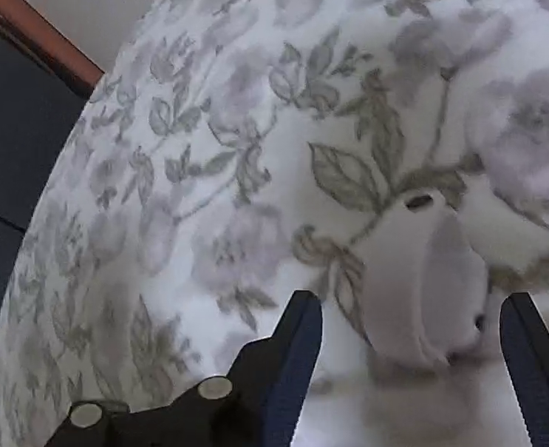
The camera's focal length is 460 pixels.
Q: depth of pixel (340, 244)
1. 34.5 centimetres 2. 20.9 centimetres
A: 2
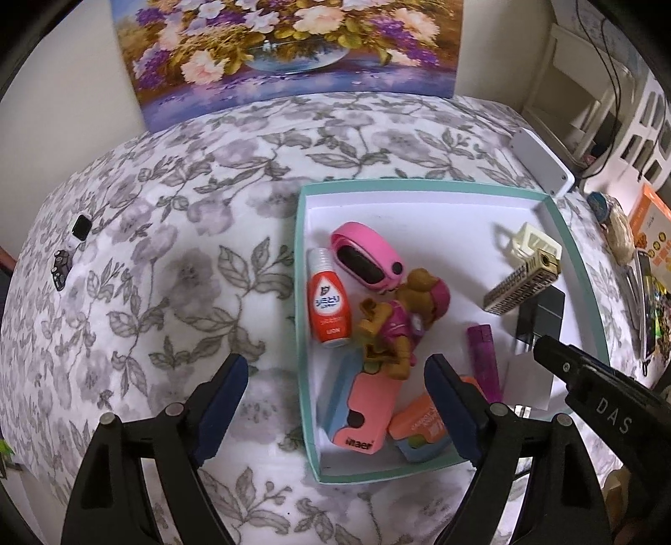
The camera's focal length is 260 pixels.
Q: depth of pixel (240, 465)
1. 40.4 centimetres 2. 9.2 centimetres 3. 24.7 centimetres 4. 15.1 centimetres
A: 4
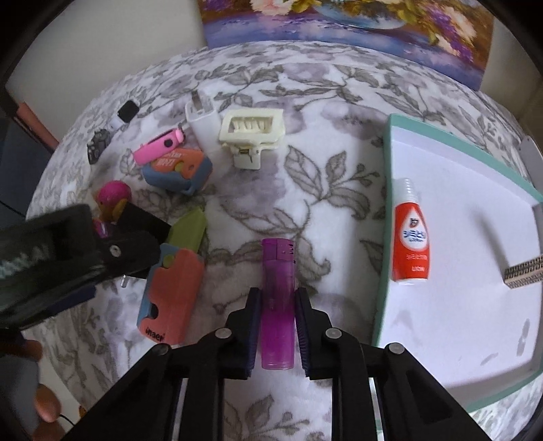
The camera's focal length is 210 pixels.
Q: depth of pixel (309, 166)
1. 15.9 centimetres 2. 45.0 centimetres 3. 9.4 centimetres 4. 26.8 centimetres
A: 1
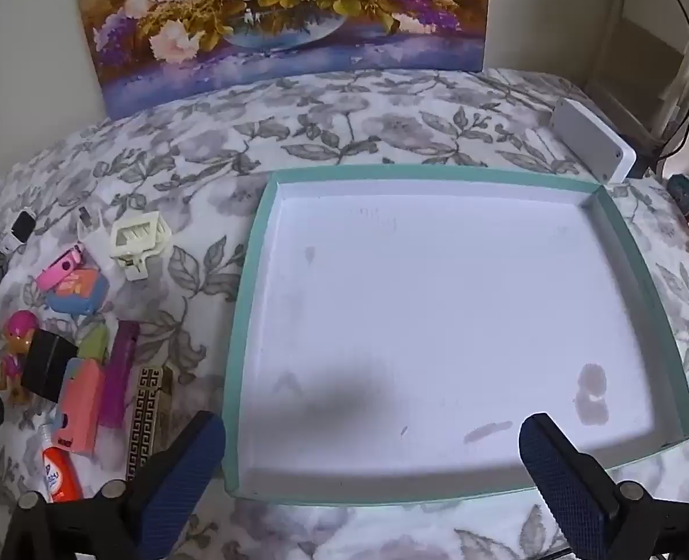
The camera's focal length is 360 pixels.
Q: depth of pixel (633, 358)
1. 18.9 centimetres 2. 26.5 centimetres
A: 1
